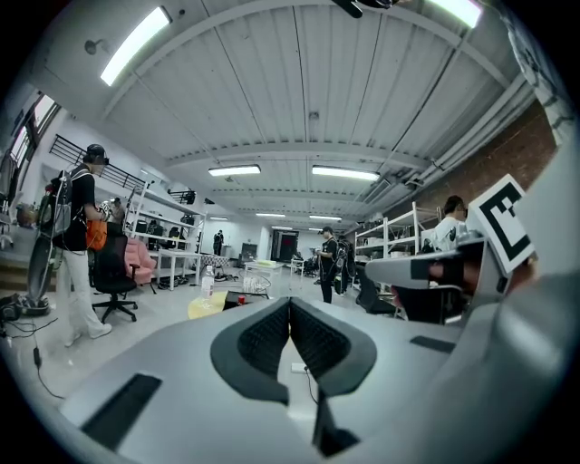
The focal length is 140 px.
[request] How far away from the viewer does the distant table at (206, 307) sit (meters)? Round it. Answer in JSON.
[reply] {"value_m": 0.6}
[request] How much distance separates the camera from point (308, 129) (meters)? Round it. Answer in JSON.
[reply] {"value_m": 1.8}
[request] What's the camera depth reading for point (321, 106) (meters)? Round it. Answer in JSON.
[reply] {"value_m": 1.4}
